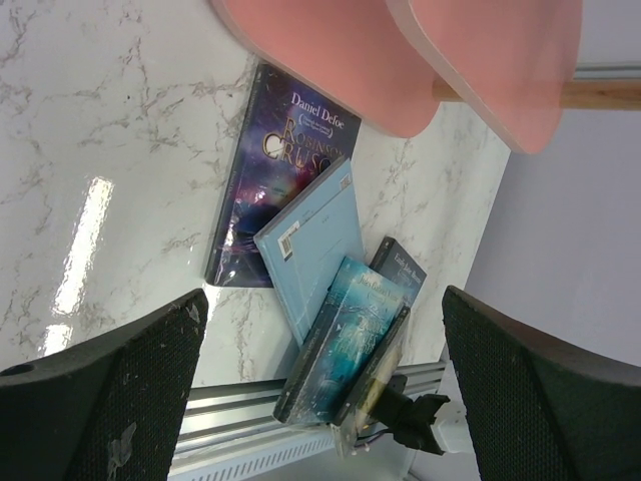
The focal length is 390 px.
How far does the light blue paperback seen at 305,241 sit to either side of the jaws? No need to be exact. Reply in plain English.
2 centimetres to the left or so.
Give me the range from the camera to the light blue paperback seen at 305,241. No need to be exact. Reply in plain English.
Depth: 42 centimetres.
